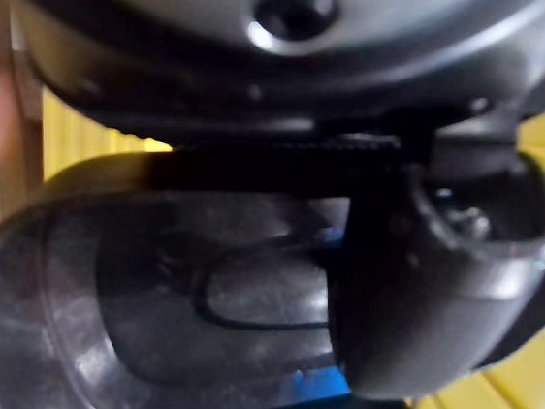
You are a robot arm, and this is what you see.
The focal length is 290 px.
Looking at the surface at <96, 240> and the surface at <246, 356>, the camera sits closer to the surface at <96, 240>.
The segment joining the housing at <160, 308> and the surface at <96, 240> has a length of three centimetres.
Taking depth into account, the surface at <191, 352> and the surface at <246, 356> are two centimetres apart.
